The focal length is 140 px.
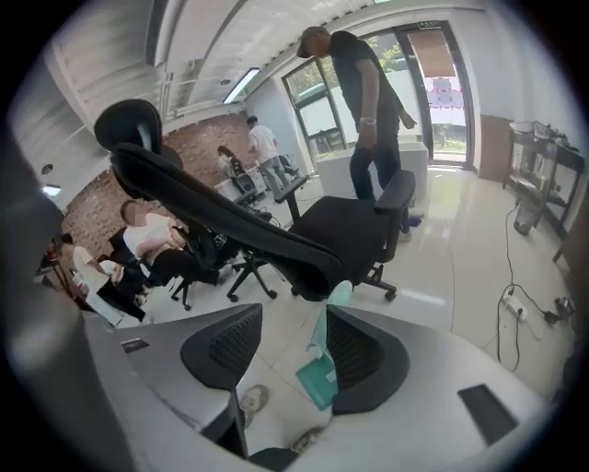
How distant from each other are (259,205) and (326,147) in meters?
3.368

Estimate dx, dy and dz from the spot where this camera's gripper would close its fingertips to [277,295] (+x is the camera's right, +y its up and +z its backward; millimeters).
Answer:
(-167, -691, -1558)

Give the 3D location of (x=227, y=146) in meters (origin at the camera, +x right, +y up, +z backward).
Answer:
(-2.589, 3.649, -4.852)

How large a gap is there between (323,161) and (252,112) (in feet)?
16.736

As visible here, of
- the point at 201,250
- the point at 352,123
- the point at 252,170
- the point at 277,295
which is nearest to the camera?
the point at 201,250

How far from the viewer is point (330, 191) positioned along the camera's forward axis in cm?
311.9

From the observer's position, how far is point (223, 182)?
4.902m

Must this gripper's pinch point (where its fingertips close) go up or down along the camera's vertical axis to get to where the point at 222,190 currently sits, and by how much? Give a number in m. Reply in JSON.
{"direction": "up", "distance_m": 1.705}

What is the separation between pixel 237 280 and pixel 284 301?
70.2cm

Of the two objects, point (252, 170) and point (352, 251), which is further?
point (252, 170)

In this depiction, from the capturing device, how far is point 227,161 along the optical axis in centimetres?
401.8

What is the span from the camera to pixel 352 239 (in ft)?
2.857

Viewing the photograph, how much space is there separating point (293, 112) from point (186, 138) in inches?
159.20

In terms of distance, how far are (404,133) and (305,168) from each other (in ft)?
12.346

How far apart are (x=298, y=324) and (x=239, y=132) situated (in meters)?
6.956

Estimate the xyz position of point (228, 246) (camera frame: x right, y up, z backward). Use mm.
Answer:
(-591, -102, -1254)

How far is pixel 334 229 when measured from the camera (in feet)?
3.218

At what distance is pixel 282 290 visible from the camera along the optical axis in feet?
5.560

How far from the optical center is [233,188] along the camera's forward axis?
4.752m

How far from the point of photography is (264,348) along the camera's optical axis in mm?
1186

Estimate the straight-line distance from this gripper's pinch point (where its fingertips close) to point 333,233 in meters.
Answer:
0.910

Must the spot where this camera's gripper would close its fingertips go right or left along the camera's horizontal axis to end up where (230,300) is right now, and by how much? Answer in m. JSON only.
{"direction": "left", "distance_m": 0.868}

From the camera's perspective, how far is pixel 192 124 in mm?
3698

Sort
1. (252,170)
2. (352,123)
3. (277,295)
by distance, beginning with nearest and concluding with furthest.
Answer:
(277,295) < (352,123) < (252,170)

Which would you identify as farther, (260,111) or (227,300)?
(260,111)

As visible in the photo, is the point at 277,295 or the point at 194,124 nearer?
the point at 277,295

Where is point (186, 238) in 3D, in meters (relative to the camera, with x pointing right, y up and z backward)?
(-1.018, -0.025, -1.174)
